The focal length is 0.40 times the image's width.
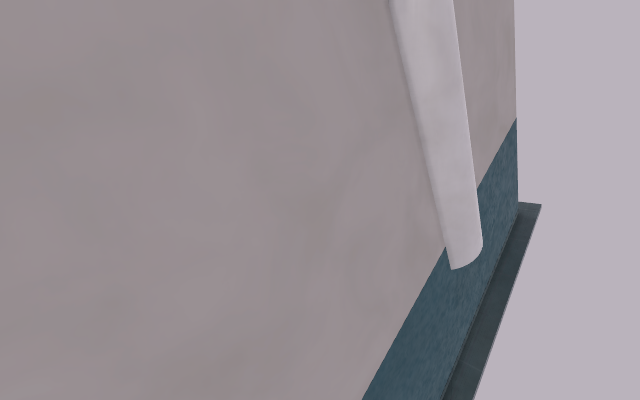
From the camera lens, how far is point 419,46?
0.909m

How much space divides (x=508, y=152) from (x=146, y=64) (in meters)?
2.363

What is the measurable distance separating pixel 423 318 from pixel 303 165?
43.81 inches

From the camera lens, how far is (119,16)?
0.410 meters

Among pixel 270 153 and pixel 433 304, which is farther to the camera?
pixel 433 304

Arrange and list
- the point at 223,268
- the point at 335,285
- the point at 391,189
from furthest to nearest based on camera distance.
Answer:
the point at 391,189
the point at 335,285
the point at 223,268

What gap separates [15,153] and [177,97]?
22.8cm

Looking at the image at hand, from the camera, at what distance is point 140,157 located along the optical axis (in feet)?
1.484

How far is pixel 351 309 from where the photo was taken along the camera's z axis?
0.927 meters

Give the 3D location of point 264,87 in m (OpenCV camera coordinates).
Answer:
(-0.122, -0.247, 0.591)

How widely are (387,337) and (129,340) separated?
95.9cm

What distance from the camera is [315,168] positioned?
0.726 metres

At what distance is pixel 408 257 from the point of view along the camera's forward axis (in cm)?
116.4

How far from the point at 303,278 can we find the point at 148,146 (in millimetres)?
491

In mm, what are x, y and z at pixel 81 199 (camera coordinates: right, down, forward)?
(-361, -1, 408)

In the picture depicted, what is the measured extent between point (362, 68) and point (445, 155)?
566mm

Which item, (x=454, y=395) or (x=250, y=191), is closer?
(x=250, y=191)

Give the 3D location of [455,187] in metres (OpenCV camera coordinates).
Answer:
(0.622, -0.057, 1.237)

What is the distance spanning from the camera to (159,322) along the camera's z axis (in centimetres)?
50.8

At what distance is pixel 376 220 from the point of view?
3.144 ft

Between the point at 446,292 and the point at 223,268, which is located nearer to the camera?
the point at 223,268

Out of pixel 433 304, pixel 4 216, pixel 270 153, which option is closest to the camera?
pixel 4 216

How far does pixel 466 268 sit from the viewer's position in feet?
5.681
